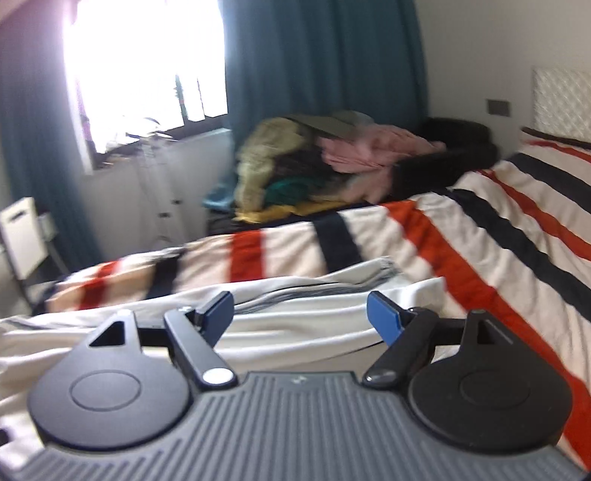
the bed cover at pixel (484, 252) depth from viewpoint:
0.490 meters
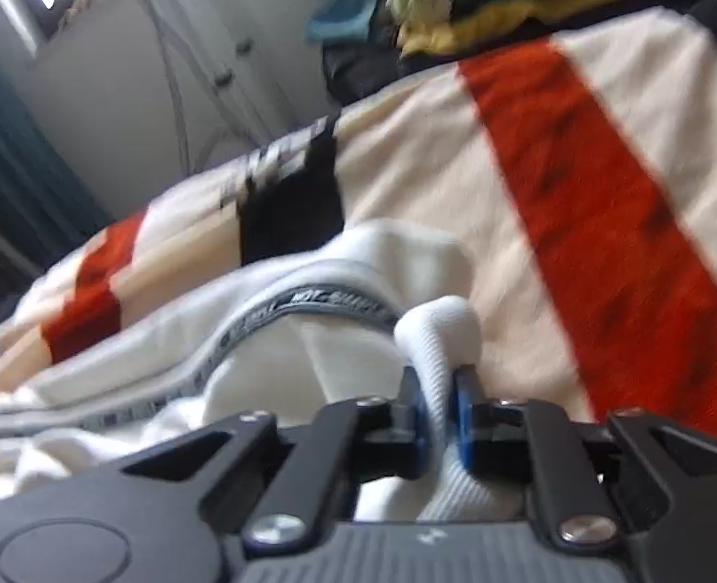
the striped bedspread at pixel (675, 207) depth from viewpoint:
0.273 meters
